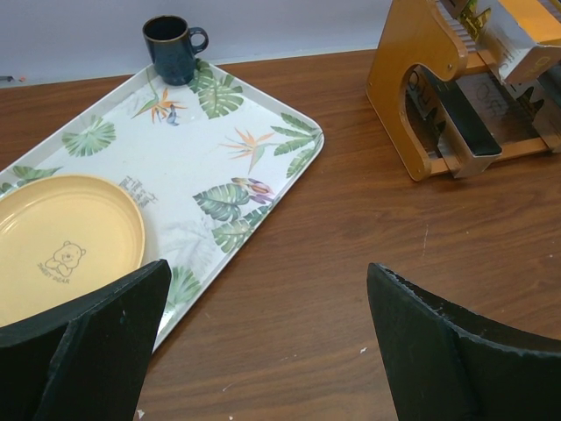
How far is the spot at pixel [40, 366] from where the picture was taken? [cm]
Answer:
7.0 cm
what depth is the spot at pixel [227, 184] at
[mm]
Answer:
448 mm
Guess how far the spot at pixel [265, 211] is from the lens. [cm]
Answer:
43.0 cm
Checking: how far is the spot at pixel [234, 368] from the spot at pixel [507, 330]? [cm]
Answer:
32.1 cm
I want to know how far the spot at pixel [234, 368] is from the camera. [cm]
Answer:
35.1 cm
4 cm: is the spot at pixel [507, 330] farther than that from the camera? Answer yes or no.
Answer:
Yes
